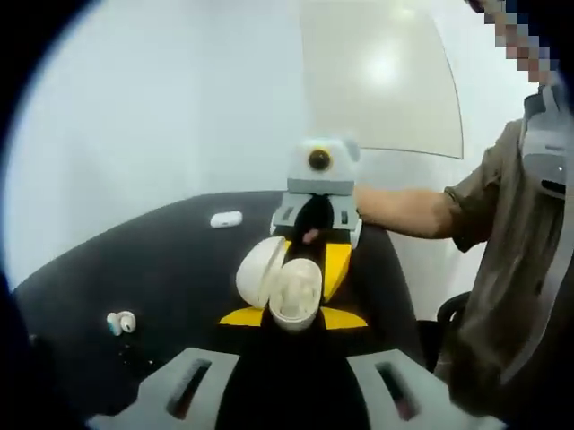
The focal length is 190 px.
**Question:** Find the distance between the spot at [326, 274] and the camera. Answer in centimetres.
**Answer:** approx. 13.5 cm

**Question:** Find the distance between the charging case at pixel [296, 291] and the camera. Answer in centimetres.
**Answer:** approx. 10.3 cm

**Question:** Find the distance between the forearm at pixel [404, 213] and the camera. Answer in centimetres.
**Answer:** approx. 25.8 cm

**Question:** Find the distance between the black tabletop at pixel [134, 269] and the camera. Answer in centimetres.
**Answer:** approx. 17.8 cm

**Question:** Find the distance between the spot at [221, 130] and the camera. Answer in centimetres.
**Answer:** approx. 65.8 cm

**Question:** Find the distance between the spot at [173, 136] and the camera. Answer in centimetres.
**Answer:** approx. 58.6 cm

